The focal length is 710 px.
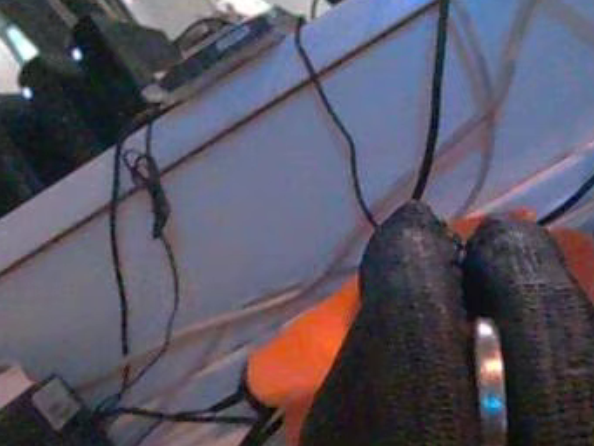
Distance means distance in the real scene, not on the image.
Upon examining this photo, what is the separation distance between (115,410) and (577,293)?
60.1cm

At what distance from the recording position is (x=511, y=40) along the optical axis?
520 mm

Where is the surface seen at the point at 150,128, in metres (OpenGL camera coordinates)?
(-0.111, 0.073, -0.568)

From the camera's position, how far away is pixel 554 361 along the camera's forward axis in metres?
0.063

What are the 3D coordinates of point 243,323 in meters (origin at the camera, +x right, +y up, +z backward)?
(-0.043, -0.083, -0.602)

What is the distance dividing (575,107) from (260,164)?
253 mm

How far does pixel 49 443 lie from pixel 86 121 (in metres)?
0.270

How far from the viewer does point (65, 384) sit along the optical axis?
0.624 meters

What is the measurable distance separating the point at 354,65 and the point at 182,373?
295 mm

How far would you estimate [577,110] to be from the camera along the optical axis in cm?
53.0

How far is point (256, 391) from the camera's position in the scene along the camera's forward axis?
1.359ft

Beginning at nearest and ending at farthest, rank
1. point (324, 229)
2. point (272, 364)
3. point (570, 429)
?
point (570, 429) < point (272, 364) < point (324, 229)

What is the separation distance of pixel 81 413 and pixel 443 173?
0.354 metres

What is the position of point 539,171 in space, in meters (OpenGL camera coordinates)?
(0.193, 0.040, -0.546)

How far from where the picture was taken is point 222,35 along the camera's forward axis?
0.516 m

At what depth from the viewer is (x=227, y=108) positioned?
1.830 feet

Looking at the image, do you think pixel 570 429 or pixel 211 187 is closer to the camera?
pixel 570 429

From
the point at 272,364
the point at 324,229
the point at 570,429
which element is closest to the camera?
the point at 570,429

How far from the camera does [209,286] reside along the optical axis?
0.604 metres

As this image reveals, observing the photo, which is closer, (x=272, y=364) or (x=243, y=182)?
(x=272, y=364)

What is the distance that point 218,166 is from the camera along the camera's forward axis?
1.898ft

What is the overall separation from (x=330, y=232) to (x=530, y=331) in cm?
50.3

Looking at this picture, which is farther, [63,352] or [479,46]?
[63,352]
